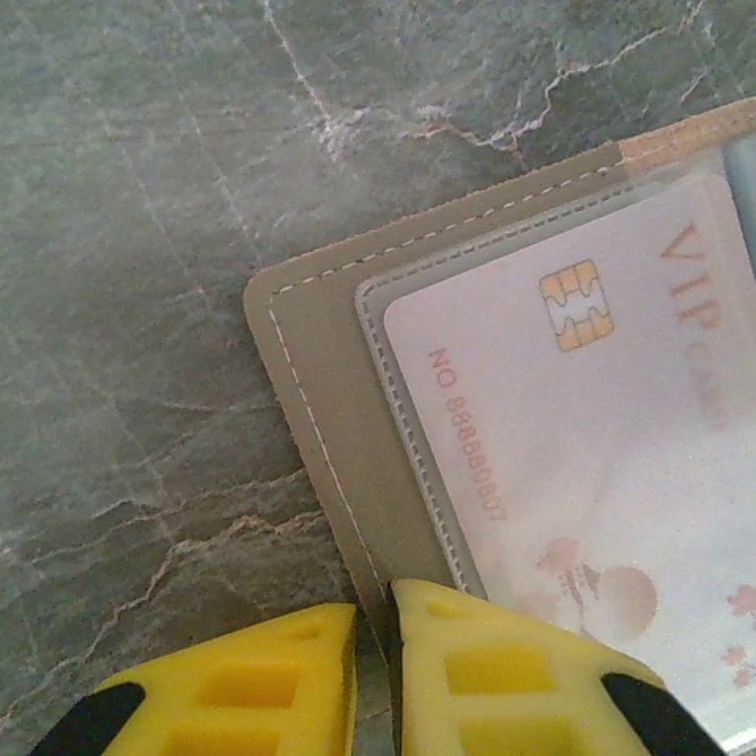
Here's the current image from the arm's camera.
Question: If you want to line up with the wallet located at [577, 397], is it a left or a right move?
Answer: Right, judging by the image.

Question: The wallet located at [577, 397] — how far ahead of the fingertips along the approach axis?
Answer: Approximately 1.1 centimeters.

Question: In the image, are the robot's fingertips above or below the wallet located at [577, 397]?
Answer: In the image, the robot's fingertips are below the wallet located at [577, 397].

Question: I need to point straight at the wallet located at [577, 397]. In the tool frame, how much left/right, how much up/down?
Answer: It's 2.9 centimeters to the right and 3.1 centimeters up.

